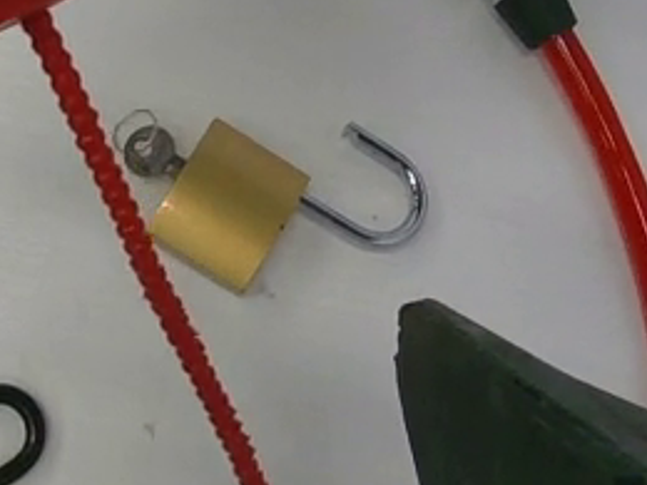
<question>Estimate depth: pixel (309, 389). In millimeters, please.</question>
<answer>339 mm.</answer>
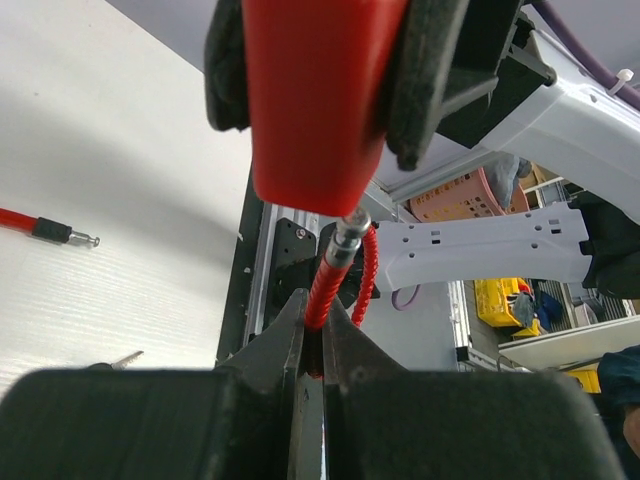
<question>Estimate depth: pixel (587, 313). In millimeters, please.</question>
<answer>3058 mm.</answer>
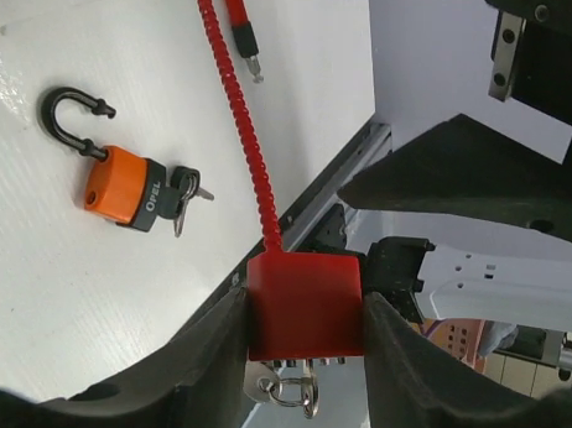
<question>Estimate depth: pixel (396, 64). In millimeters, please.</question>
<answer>714 mm.</answer>
